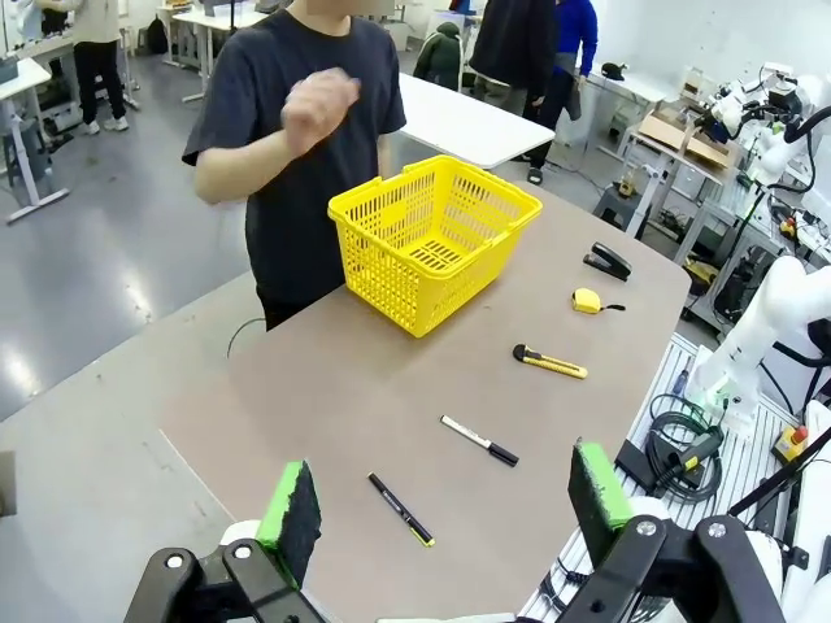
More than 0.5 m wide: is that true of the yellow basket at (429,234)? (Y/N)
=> N
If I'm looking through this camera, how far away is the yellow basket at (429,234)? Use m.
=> Approx. 1.046 m
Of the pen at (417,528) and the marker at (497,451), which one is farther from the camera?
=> The marker
